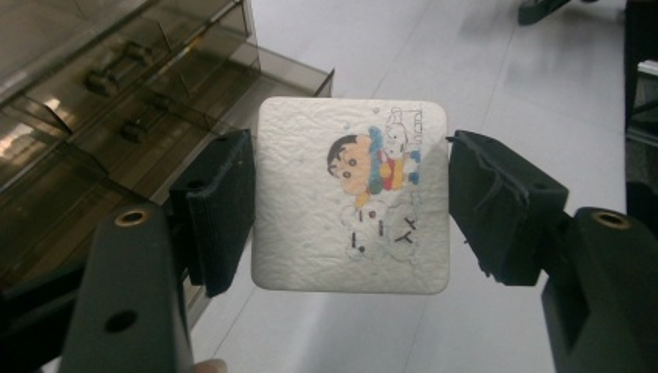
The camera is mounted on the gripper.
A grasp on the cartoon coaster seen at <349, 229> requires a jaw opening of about 5 centimeters.
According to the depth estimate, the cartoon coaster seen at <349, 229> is 9 centimeters from the camera.
